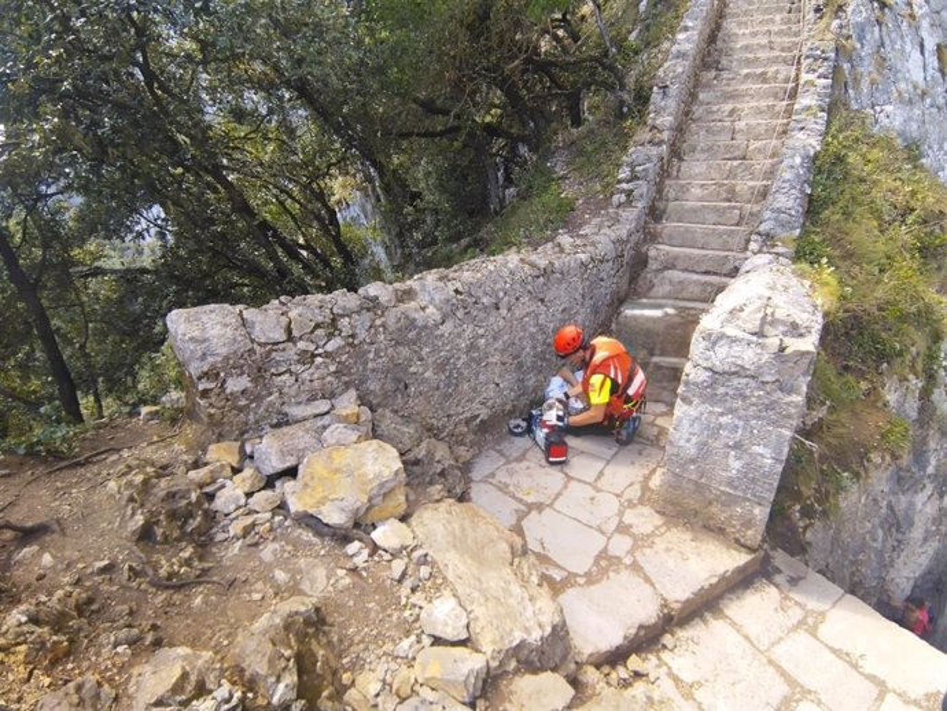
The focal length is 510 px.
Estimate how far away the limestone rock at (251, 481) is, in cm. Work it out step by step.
Opposite edges: (237, 489), (257, 468)
True size ≈ 19.3 cm
Apparent size = √((257 − 237)² + (489 − 468)²) = 29 px
Depth = focal length × true size / apparent size = 510 × 19.3 / 29 = 339.4 cm
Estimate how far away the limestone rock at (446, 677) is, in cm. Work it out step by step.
Opposite edges: (414, 670), (488, 670)
True size ≈ 38.0 cm
Apparent size = 488 − 414 = 74 px
Depth = focal length × true size / apparent size = 510 × 38.0 / 74 = 261.9 cm
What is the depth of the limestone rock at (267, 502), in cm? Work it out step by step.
Opposite edges: (247, 500), (282, 500)
True size ≈ 23.0 cm
Apparent size = 282 − 247 = 35 px
Depth = focal length × true size / apparent size = 510 × 23.0 / 35 = 335.1 cm
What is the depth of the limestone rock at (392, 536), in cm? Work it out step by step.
Opposite edges: (377, 546), (408, 527)
True size ≈ 23.7 cm
Apparent size = √((408 − 377)² + (546 − 527)²) = 36 px
Depth = focal length × true size / apparent size = 510 × 23.7 / 36 = 335.8 cm
